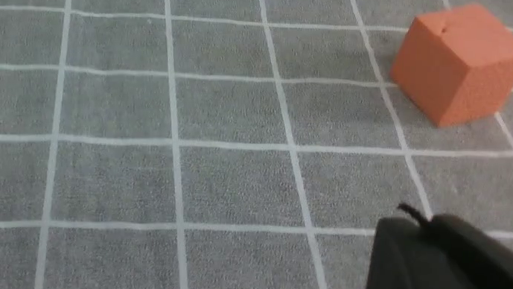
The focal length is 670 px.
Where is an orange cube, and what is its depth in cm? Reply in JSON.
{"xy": [462, 59], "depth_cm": 26.6}
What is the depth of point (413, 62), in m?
0.291
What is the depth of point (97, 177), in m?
0.251
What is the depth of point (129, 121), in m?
0.273
